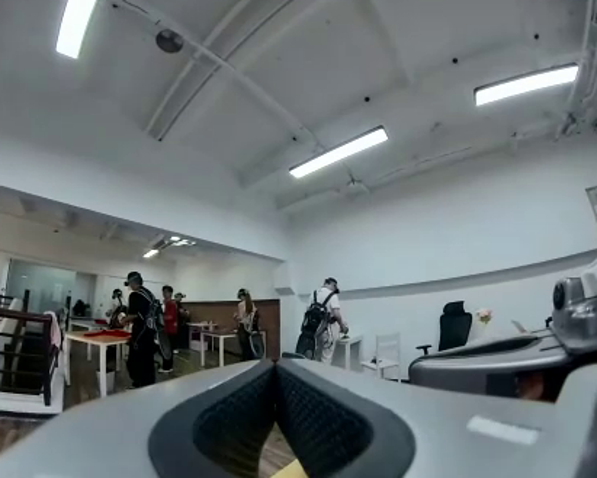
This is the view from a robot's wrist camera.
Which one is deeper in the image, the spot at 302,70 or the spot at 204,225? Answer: the spot at 204,225
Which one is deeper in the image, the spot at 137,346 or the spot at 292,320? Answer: the spot at 292,320
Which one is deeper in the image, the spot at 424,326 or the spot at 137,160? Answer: the spot at 424,326
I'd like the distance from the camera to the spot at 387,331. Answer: ~3.23 metres
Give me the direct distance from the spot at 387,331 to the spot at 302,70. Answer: ~3.77 metres
